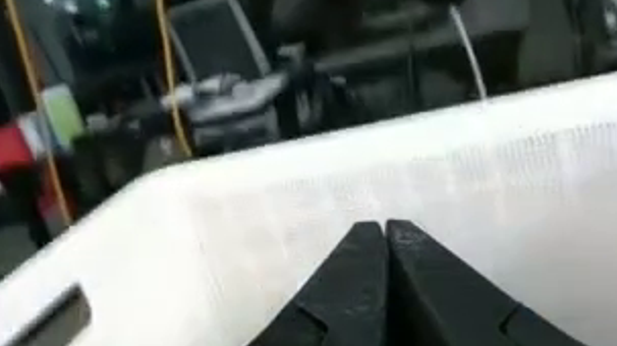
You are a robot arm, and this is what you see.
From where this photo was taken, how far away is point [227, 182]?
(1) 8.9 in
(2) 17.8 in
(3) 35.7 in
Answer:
(2) 17.8 in
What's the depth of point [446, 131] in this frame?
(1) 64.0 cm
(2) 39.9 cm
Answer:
(2) 39.9 cm
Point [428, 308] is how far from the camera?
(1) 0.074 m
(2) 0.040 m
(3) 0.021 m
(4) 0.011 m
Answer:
(1) 0.074 m
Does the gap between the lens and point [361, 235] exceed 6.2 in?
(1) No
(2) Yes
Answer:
(1) No
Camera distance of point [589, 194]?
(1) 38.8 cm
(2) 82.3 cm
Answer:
(1) 38.8 cm
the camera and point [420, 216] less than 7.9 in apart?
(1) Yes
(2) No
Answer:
(2) No
